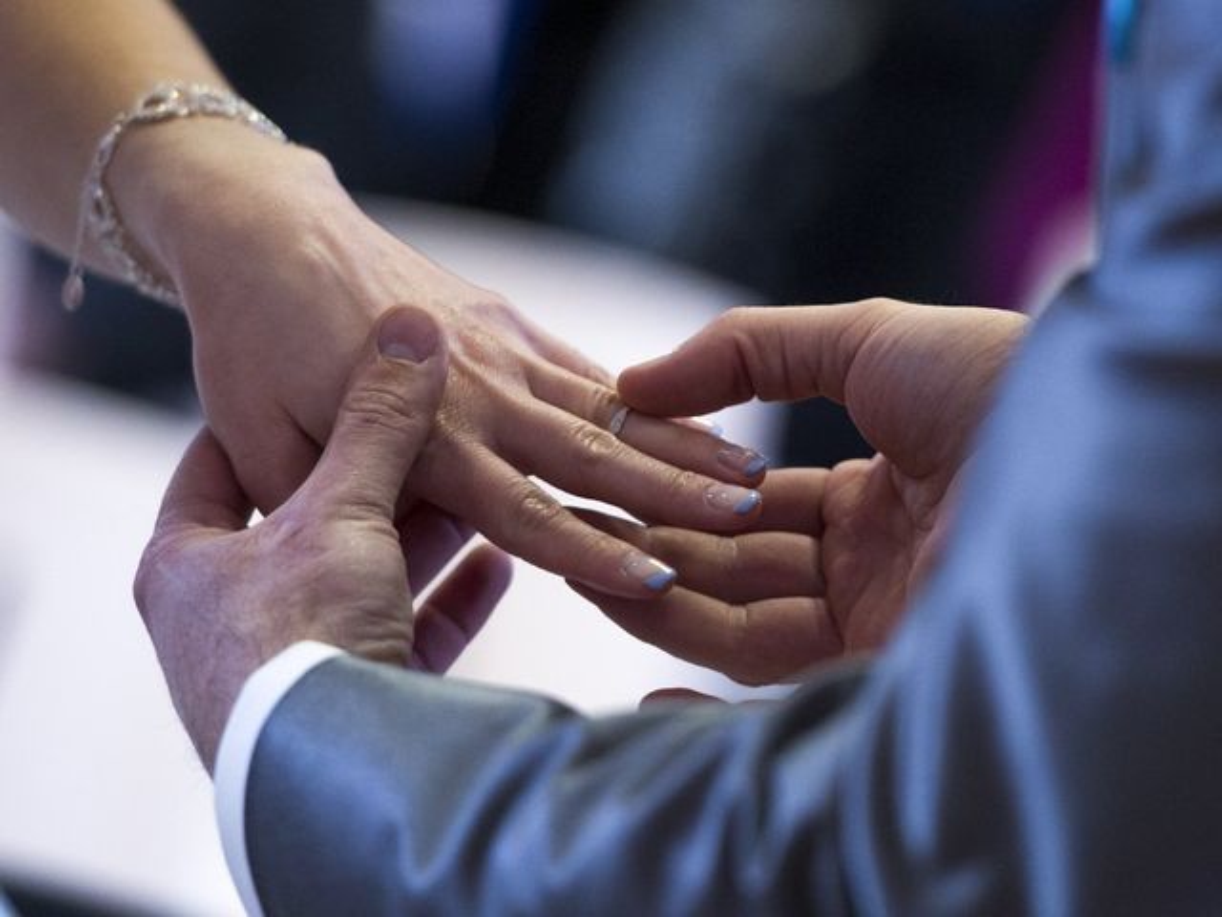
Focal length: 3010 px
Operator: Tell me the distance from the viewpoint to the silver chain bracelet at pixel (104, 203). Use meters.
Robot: 0.746
